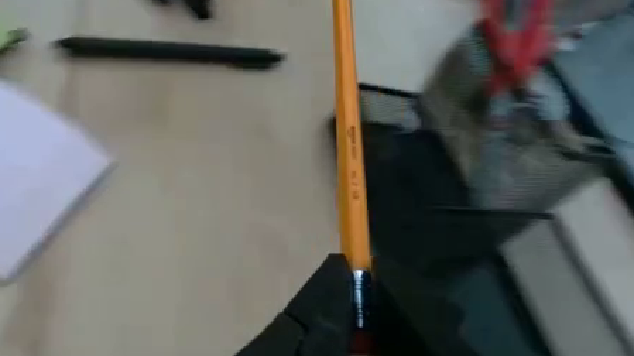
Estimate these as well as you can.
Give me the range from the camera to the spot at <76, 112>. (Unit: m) About 0.223 meters from the camera.
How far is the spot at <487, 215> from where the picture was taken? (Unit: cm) It's roughly 24.3 centimeters from the lens.
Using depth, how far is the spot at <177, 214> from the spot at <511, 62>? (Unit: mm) They're about 201 millimeters apart.
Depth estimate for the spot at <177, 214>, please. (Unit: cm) 21.5 centimeters from the camera.
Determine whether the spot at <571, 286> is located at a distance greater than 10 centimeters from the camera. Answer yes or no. Yes
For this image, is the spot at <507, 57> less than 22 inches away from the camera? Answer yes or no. Yes
